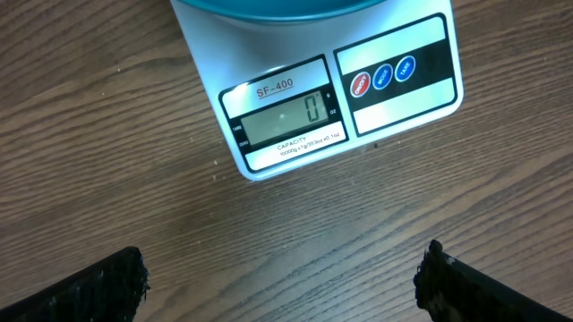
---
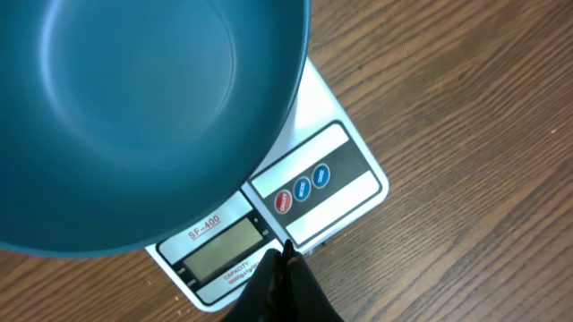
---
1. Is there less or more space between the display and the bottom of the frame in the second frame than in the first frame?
less
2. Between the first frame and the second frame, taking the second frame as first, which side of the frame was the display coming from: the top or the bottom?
the bottom
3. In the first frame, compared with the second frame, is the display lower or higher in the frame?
higher
